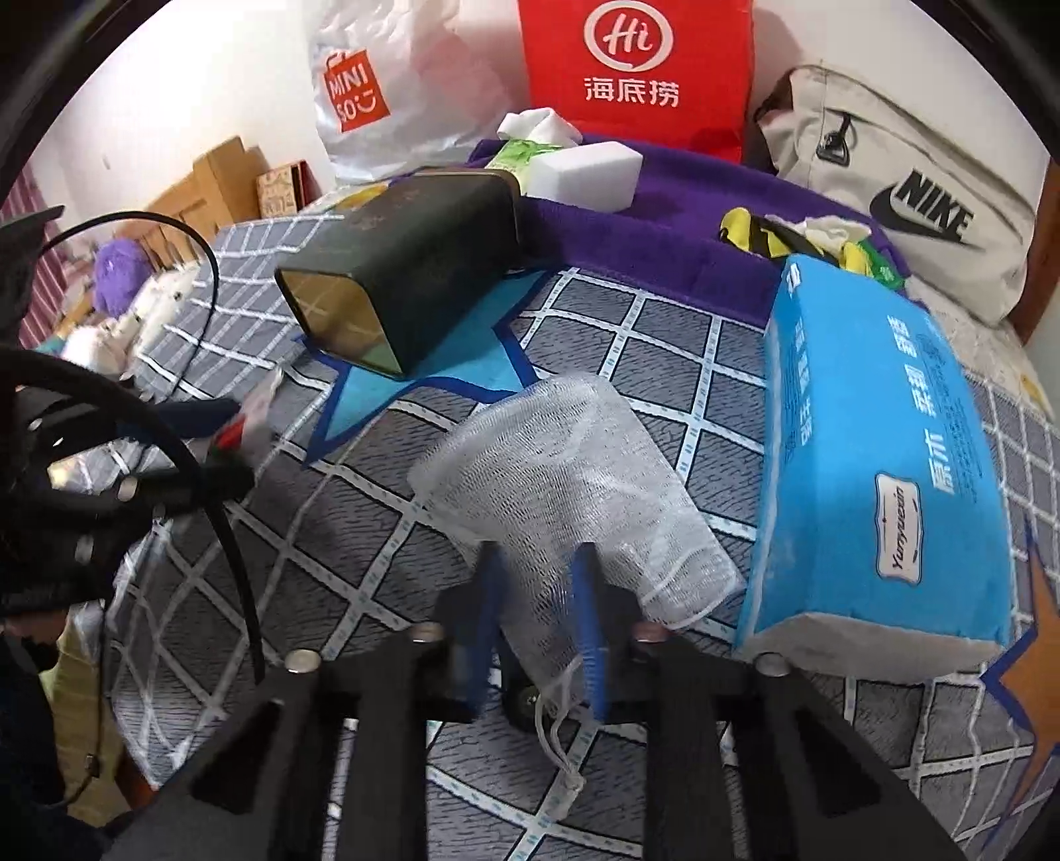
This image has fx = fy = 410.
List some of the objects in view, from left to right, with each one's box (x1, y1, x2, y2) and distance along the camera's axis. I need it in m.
dark green tin box: [275, 169, 521, 378], 0.145 m
white sponge block: [526, 141, 643, 213], 0.225 m

